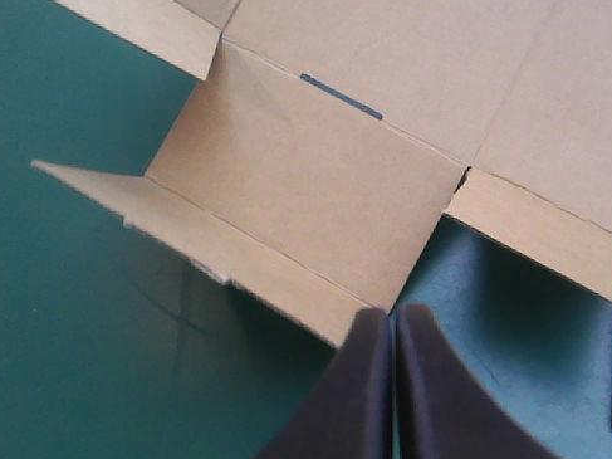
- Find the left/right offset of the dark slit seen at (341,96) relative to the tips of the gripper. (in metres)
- About 0.026 metres to the left, I think.
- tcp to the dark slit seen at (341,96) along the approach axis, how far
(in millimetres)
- 282 millimetres.
